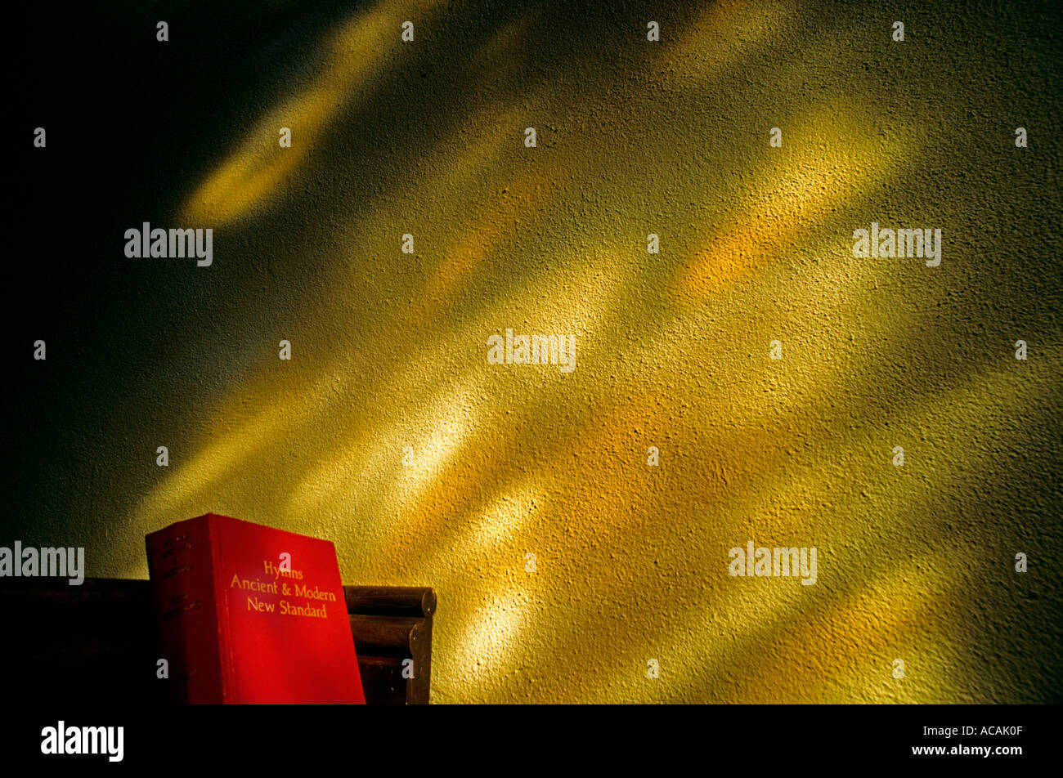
Any idea how wide the book spine is?
a: 0.037 metres
b: 0.069 metres
a
What's the z-distance of the book cover from the camera?
a: 0.412 metres
b: 0.686 metres
c: 0.247 metres
a
What's the actual width across the book cover?
a: 0.060 metres
b: 0.041 metres
c: 0.088 metres
d: 0.129 metres
d
Along the viewing direction, how far away is the book spine?
a: 0.086 metres
b: 0.835 metres
c: 0.392 metres
d: 0.184 metres
c
